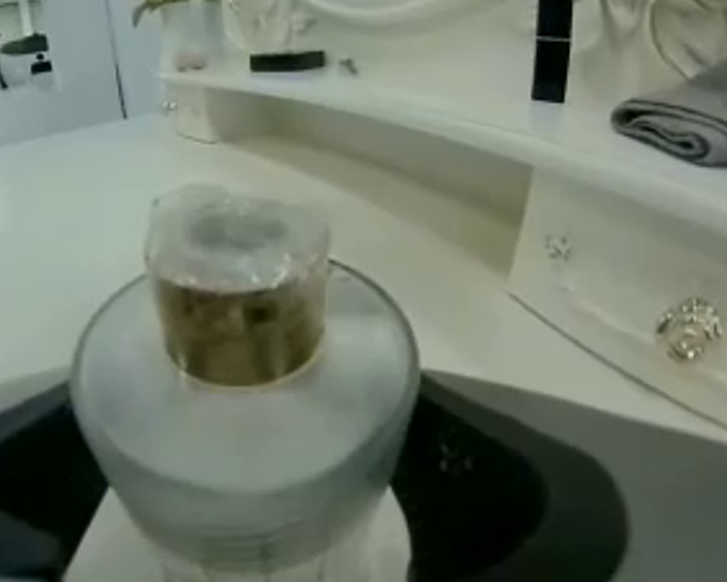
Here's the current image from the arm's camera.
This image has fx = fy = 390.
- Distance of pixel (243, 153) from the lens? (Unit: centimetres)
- Roughly 40.8 centimeters.
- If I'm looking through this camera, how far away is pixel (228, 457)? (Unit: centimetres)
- Roughly 6.3 centimeters.
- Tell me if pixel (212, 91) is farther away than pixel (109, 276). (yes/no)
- Yes.
